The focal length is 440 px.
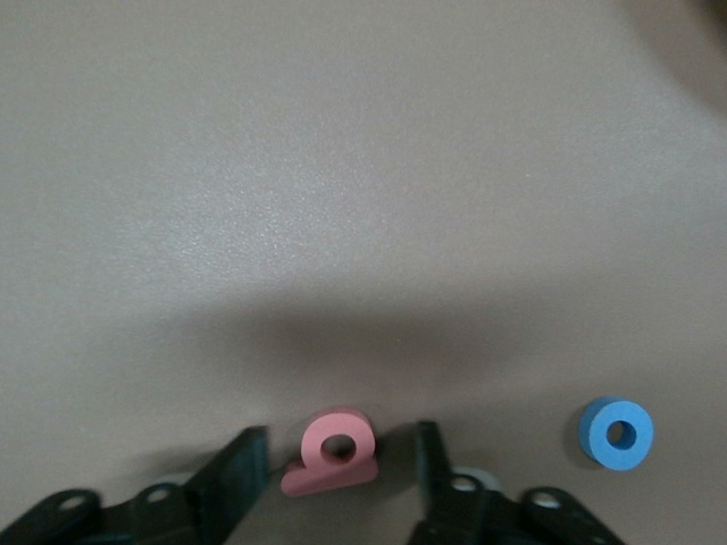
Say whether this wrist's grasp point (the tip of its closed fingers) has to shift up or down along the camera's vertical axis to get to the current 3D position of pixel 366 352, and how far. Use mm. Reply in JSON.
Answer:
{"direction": "up", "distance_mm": 36}

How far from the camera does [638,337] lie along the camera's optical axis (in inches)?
6.50

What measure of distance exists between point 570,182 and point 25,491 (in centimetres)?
21.6

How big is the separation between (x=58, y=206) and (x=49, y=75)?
4.3cm

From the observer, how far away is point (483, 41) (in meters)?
0.158

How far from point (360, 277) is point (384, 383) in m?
0.038

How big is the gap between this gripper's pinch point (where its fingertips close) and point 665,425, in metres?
0.124

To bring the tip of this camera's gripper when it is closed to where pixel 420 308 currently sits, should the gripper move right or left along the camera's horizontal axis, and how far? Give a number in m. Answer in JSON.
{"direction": "right", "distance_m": 0.029}

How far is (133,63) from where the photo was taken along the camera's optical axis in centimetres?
14.7

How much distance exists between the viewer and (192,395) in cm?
14.9

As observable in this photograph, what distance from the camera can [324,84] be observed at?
0.153 meters

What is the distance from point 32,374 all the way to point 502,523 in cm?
15.1

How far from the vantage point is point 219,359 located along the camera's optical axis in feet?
0.493

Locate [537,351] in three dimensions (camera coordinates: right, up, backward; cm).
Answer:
(6.3, -2.7, -16.1)

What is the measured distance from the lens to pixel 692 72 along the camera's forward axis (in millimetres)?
166

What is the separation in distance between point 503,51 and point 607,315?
104 millimetres

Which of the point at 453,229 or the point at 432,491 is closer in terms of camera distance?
the point at 432,491

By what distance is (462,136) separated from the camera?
15.8 centimetres

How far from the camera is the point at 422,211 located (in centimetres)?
15.7

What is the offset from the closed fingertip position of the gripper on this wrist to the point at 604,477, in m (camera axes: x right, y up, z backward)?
(0.100, -0.013, 0.000)

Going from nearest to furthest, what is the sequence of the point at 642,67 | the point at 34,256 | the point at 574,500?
the point at 574,500 < the point at 34,256 < the point at 642,67

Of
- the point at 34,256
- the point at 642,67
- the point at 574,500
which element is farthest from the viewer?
the point at 642,67

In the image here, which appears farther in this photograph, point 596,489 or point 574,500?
point 596,489

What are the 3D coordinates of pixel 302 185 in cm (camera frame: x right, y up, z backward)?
(-2.2, 3.2, -15.3)

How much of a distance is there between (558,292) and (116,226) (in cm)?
15.7

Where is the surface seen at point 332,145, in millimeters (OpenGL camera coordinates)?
(-12, 46, -153)
